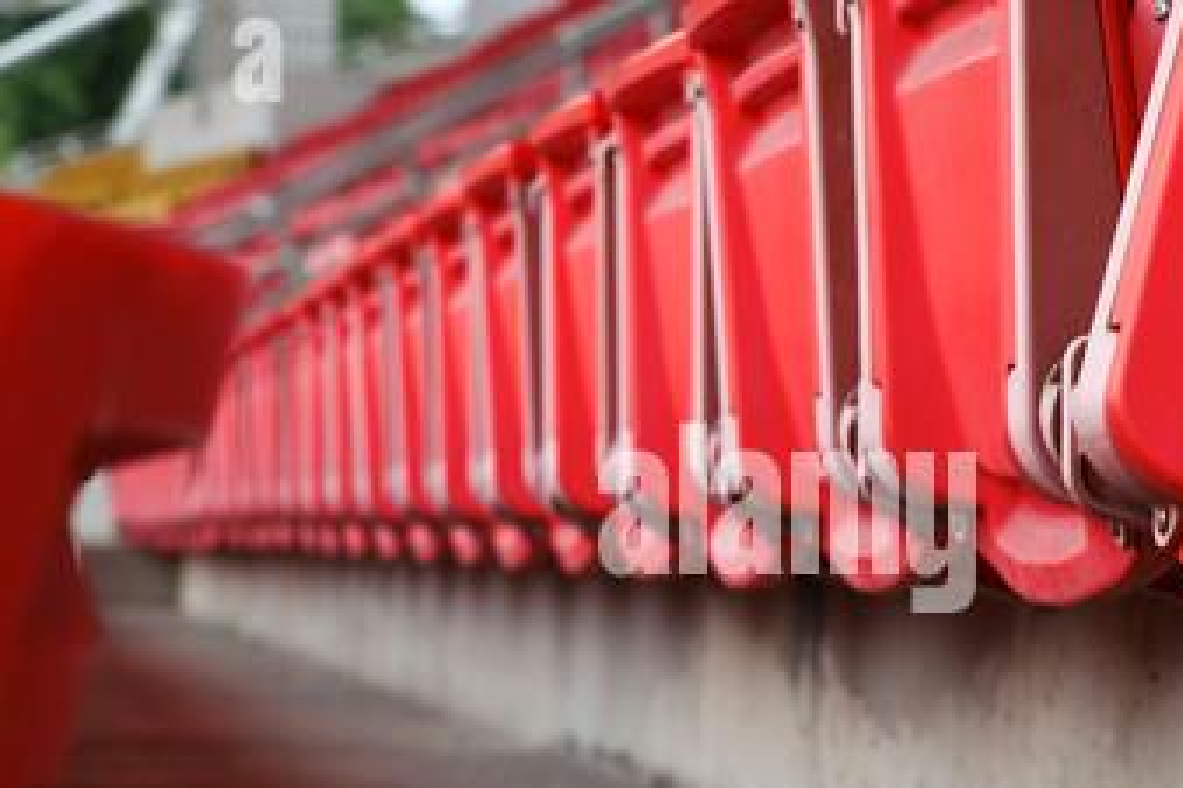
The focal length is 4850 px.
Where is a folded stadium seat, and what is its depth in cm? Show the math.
Pixel: (656, 313)
Opposite edges: (656, 47), (656, 572)
Apparent size = 572 - 47 = 525 px
True size ≈ 45.0 cm
Distance from the camera = focal length · true size / apparent size = 4850 · 45.0 / 525 = 415.7 cm
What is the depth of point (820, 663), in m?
4.438
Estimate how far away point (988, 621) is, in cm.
416.3
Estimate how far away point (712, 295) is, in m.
4.026
